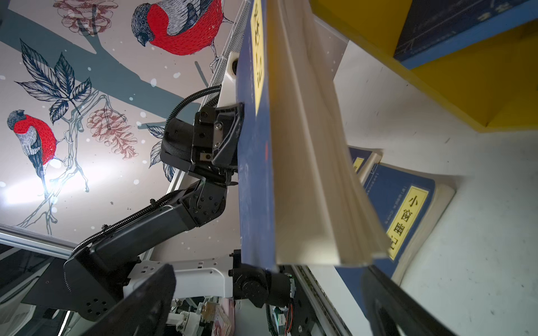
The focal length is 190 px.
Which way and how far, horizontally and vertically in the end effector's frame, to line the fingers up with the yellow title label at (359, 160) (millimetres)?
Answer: To line the gripper up with the yellow title label at (359, 160) in its own frame, it should move 180 mm to the right and 69 mm down.
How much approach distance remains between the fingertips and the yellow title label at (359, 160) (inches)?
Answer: The yellow title label at (359, 160): 10.4 in.
